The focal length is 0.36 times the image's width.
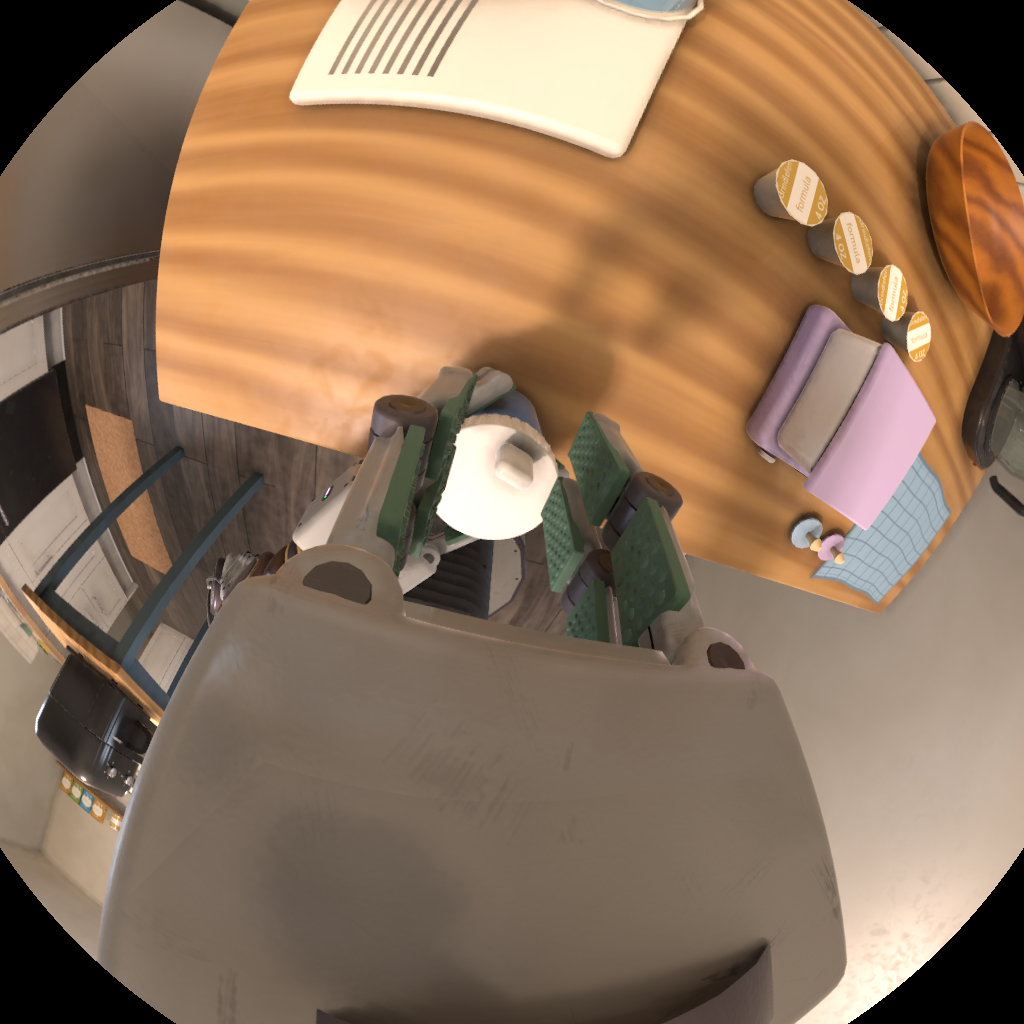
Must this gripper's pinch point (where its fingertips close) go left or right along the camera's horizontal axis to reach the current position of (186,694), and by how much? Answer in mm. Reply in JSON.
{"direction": "left", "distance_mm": 28}

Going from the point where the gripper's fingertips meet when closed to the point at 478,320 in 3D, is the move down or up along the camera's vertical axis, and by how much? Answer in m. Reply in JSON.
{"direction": "up", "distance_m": 0.112}

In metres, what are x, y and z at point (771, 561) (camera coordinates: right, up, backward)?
(0.299, -0.057, -0.350)

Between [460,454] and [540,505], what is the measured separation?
0.05 metres

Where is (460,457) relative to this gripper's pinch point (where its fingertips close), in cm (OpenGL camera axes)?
(-2.5, 1.2, -4.9)

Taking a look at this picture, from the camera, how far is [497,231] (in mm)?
185

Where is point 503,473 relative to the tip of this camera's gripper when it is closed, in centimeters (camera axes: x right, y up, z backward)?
(-0.4, 0.2, -2.9)

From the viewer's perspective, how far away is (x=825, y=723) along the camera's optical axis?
505 millimetres

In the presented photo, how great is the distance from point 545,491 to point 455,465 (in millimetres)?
47

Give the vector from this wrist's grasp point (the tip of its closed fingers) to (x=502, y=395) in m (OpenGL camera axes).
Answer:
(-0.005, 0.050, -0.069)

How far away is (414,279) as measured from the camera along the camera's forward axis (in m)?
0.20

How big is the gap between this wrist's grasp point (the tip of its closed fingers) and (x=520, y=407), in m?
0.10

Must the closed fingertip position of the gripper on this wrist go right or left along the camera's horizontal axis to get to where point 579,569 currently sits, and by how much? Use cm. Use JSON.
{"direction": "right", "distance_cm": 2.1}

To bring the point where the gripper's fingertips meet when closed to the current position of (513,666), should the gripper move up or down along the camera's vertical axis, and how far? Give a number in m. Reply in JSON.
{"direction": "down", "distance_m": 0.030}

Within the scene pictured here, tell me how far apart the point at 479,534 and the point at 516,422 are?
2.63 inches

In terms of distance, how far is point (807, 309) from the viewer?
189mm

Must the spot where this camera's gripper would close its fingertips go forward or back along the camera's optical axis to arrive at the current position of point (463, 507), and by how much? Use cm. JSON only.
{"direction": "forward", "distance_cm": 6.6}

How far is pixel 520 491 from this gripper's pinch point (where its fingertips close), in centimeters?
6.0

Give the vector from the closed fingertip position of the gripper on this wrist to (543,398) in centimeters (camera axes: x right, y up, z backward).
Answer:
(2.3, 6.6, -12.6)

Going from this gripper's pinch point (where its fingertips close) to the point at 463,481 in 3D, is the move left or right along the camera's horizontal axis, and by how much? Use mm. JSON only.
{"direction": "left", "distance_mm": 24}
